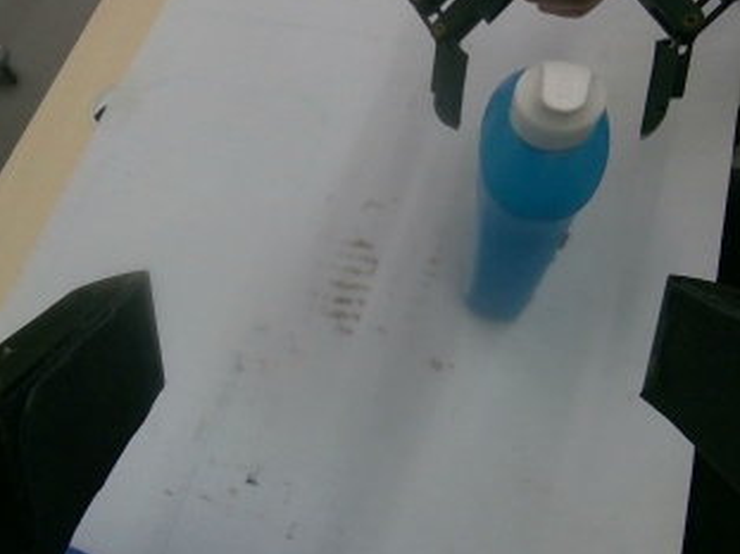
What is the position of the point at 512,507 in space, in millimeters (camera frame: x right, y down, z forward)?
(87, 141, 319)

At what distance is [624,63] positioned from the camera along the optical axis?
1.364 ft

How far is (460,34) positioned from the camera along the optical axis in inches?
10.25

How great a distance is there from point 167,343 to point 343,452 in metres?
0.152

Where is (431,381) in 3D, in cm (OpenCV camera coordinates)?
(4.1, 7.0, 34.8)

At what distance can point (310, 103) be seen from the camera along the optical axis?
43.3cm

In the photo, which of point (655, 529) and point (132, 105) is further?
point (132, 105)

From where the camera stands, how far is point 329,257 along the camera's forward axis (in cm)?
38.5

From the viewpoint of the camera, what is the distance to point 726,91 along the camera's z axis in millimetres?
399

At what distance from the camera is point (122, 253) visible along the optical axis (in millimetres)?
404

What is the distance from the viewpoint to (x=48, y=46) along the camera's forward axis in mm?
1439

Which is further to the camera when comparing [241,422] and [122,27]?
[122,27]

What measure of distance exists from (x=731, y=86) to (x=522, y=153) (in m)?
0.306

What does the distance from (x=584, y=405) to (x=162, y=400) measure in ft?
0.934

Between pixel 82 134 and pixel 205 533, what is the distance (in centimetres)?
37.0

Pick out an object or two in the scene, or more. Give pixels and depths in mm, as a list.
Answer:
- bottle [536,191]: 211 mm

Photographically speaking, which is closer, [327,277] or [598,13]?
[327,277]

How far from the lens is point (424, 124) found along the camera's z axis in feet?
1.361
